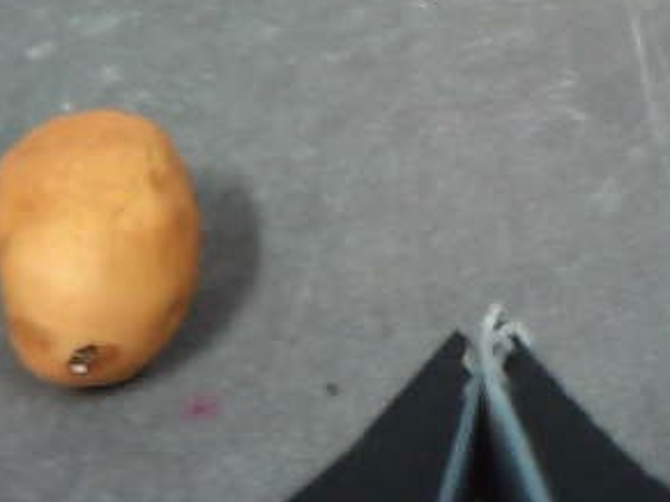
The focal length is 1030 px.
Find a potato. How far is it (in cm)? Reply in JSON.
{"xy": [95, 247], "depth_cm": 28.2}
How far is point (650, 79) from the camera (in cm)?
40.9
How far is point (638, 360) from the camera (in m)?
0.287
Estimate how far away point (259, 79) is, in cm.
44.7
